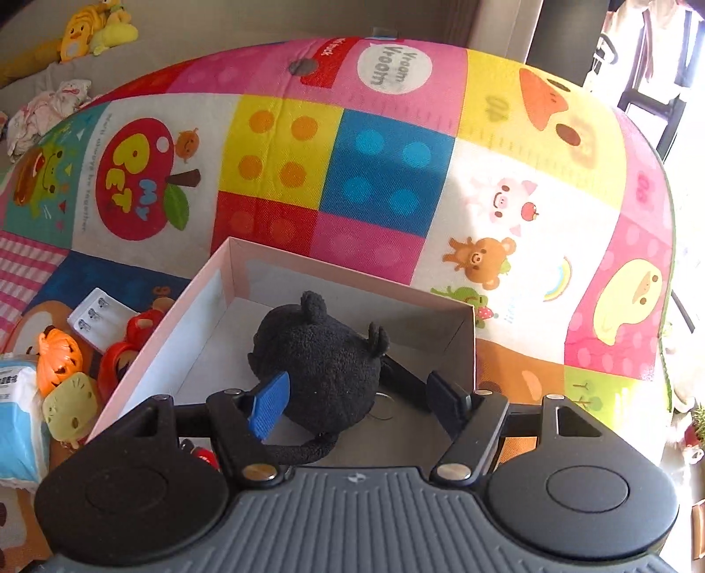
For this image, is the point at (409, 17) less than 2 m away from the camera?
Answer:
yes
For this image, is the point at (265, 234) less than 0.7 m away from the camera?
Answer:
yes
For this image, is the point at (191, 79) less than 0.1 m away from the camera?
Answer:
no
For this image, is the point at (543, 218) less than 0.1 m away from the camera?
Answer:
no
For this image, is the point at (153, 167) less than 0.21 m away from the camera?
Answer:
no
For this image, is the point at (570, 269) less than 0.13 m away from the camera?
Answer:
no
